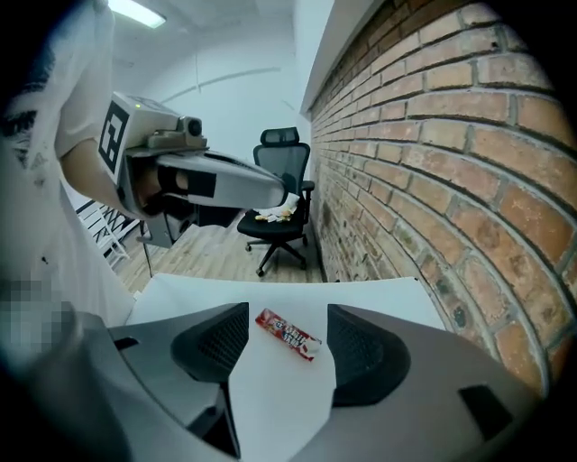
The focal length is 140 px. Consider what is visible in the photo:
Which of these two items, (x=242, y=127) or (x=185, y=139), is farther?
(x=242, y=127)

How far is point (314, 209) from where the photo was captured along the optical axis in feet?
5.023

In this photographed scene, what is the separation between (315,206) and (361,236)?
1.074m

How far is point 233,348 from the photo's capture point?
6.4 centimetres

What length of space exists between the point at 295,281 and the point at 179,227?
1.071 metres

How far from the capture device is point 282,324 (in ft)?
0.553

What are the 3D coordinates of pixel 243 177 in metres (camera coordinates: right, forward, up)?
(-0.029, 0.086, 0.042)

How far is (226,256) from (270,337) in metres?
1.322

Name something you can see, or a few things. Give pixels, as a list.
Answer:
- ceiling strip light [140,11]

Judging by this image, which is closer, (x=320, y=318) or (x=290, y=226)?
(x=320, y=318)

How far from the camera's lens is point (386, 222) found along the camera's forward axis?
33.6cm

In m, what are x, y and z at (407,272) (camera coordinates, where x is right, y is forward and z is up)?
(0.280, 0.254, -0.076)

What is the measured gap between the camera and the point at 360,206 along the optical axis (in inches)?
19.33

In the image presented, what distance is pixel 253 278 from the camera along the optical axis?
44.81 inches

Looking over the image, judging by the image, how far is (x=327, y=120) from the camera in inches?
30.62

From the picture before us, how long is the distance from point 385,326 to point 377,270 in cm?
40.4

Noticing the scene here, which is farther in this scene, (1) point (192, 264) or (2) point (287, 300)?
(1) point (192, 264)

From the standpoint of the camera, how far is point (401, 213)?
273 millimetres
